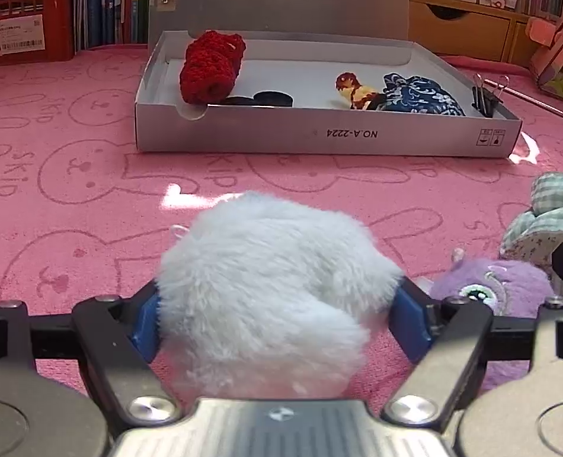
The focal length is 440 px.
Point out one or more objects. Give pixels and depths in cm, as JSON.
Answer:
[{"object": "white fluffy toy", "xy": [272, 276], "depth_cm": 12.2}, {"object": "open silver box", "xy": [326, 139], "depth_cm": 29.7}]

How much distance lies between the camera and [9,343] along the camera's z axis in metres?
0.08

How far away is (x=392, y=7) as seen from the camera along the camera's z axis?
48.6cm

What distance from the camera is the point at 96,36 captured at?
0.46 metres

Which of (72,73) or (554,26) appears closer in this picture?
(72,73)

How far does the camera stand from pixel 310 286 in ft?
0.41

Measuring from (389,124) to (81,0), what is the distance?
1.254ft

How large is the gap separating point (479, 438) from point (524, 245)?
16.9 centimetres

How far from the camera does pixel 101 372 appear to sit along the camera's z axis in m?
0.07

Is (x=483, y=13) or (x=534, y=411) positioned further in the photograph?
(x=483, y=13)

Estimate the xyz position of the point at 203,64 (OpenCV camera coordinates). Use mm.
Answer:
(-61, -126, 323)

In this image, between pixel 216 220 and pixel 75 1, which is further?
pixel 75 1

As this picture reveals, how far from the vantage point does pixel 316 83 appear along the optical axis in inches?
16.43

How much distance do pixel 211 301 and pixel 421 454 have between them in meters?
0.07

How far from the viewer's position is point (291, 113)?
282mm

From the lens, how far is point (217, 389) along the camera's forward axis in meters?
0.11

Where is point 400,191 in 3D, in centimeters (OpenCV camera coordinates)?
(7.7, -2.3, 27.8)

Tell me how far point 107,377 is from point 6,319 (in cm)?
3.4
